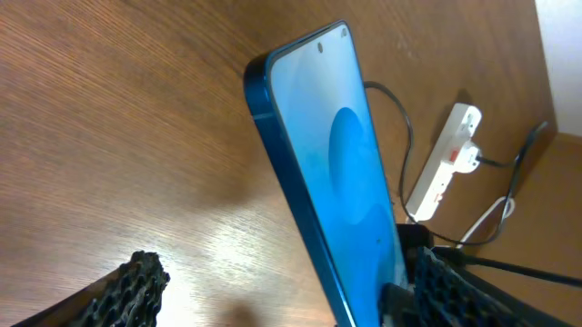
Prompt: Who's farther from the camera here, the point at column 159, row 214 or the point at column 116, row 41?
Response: the point at column 159, row 214

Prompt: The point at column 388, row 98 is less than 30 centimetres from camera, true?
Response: nope

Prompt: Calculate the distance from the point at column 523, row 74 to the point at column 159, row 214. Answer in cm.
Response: about 69.2 centimetres

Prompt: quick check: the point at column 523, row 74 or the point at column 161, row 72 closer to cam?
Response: the point at column 161, row 72

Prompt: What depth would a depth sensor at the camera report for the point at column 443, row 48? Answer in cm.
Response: about 42.4 centimetres

